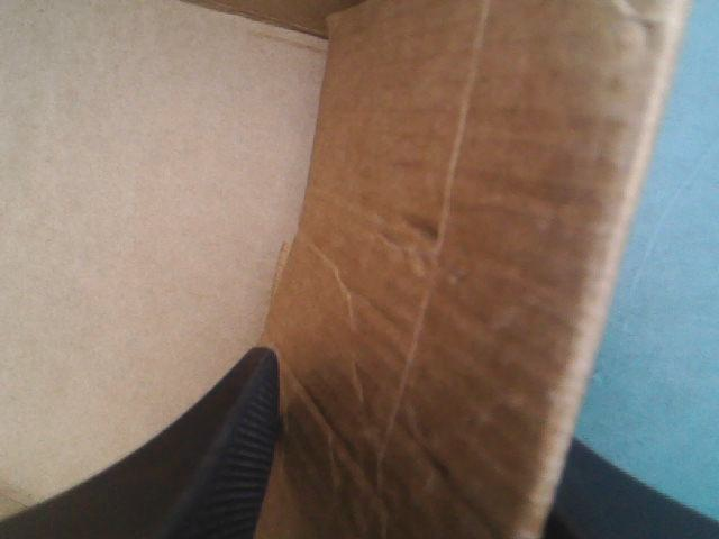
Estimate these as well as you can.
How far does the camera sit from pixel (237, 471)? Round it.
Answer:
About 9 centimeters from the camera.
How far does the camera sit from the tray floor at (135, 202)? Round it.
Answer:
About 18 centimeters from the camera.
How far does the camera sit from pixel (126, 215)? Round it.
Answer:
About 18 centimeters from the camera.
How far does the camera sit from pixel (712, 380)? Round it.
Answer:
About 15 centimeters from the camera.
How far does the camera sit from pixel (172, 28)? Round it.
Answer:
About 17 centimeters from the camera.
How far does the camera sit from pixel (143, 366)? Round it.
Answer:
About 18 centimeters from the camera.
